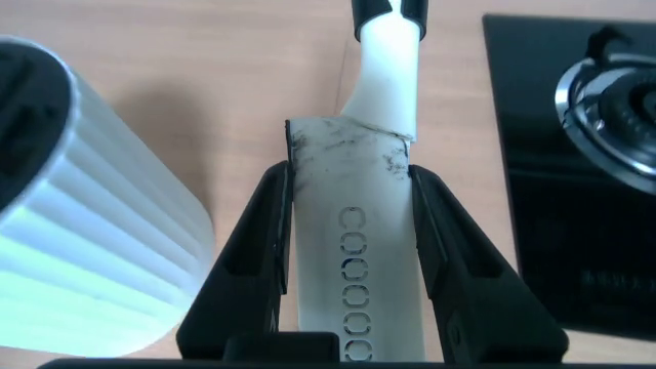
Q1. For this image, determine the depth of the black cooktop at (574, 154). Answer in cm.
A1. Roughly 34.9 cm.

Q2. In terms of distance from the camera, does the surface at (476, 172) exceed the white knife at (352, 168)?
A2. Yes.

Q3. What's the distance to the surface at (129, 92) from the camera position? Answer in cm.
A3. Roughly 43.2 cm.

Q4. What's the depth of the surface at (301, 156) in this frame? Answer in cm.
A4. Roughly 13.6 cm.

Q5. How distant is the black cooktop at (574, 154) from the white knife at (352, 168)? Answer in cm.
A5. Roughly 33.9 cm.

Q6. Pick the nearer of the surface at (364, 35) and the surface at (51, 341).
A6. The surface at (364, 35).

